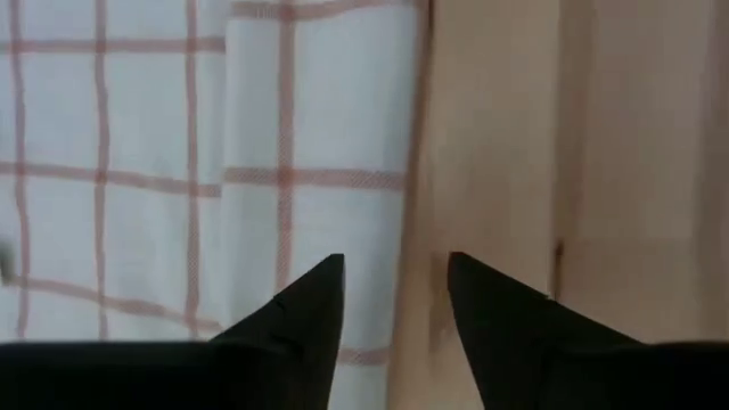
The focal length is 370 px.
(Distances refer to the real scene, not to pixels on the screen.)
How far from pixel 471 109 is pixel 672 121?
0.221ft

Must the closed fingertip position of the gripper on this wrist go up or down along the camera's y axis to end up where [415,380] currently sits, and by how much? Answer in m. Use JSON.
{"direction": "down", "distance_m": 0.054}

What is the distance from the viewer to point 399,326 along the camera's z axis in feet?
0.513

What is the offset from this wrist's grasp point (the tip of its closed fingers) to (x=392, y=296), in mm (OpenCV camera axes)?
(0, 17, 44)

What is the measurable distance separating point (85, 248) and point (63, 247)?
1.7cm

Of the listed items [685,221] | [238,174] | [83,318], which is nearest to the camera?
[685,221]

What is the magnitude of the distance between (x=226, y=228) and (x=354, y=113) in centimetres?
7.9

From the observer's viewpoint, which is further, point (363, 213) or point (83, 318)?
point (83, 318)

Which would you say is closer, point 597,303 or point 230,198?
point 597,303

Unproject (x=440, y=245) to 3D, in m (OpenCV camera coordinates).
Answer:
(0.029, 0.015, 0.149)

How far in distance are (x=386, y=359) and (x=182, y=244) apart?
0.113 metres

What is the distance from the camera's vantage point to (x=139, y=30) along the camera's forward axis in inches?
7.04

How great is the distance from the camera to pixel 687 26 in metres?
0.122

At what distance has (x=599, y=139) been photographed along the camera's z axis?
0.131 m

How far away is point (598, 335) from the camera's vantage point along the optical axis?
0.201ft

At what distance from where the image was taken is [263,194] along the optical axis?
0.534 ft

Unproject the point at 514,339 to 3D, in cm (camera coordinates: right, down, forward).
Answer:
(2.8, 2.5, 7.0)

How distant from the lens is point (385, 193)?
0.490 ft

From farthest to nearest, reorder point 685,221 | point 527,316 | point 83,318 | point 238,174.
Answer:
point 83,318, point 238,174, point 685,221, point 527,316

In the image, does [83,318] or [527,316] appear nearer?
[527,316]

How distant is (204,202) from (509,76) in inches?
5.70

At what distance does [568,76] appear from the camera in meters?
0.132

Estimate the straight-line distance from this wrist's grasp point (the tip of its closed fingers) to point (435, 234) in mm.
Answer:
44

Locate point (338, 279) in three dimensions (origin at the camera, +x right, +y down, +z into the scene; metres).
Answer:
(-0.007, 0.017, 0.090)

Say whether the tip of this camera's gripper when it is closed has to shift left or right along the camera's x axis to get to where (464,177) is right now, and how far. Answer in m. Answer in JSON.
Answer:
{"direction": "right", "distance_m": 0.028}

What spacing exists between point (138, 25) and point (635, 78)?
0.709 ft

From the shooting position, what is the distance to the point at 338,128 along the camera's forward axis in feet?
0.496
